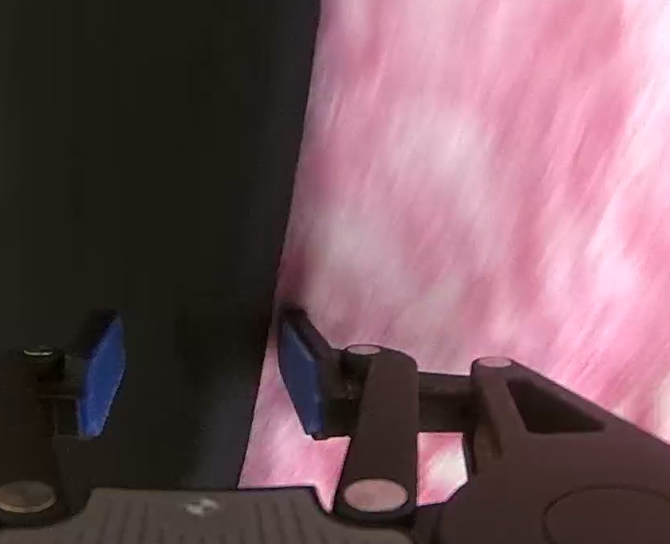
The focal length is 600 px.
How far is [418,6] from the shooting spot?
132 mm

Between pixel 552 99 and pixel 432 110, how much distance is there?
3.0 cm

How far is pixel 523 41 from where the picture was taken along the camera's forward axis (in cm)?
12.1

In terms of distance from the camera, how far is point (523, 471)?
7.3 centimetres

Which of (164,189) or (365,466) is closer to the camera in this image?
(365,466)

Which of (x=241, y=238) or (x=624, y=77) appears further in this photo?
(x=241, y=238)

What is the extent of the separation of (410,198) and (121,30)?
107 millimetres

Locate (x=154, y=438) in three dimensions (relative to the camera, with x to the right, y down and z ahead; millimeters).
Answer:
(-61, 60, 197)

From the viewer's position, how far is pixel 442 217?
0.14 m

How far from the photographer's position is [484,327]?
14.0 cm

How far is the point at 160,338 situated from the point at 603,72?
0.15 metres

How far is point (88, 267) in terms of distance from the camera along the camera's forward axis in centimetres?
19.3

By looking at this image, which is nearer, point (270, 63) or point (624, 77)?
point (624, 77)

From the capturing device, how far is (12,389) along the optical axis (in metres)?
0.09

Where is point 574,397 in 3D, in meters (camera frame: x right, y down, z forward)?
(0.042, 0.022, 0.096)

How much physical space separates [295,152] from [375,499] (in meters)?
0.11

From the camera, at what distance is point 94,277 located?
19.2cm

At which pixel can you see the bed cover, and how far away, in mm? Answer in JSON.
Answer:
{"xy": [533, 68], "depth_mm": 122}

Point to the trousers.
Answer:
(131, 29)
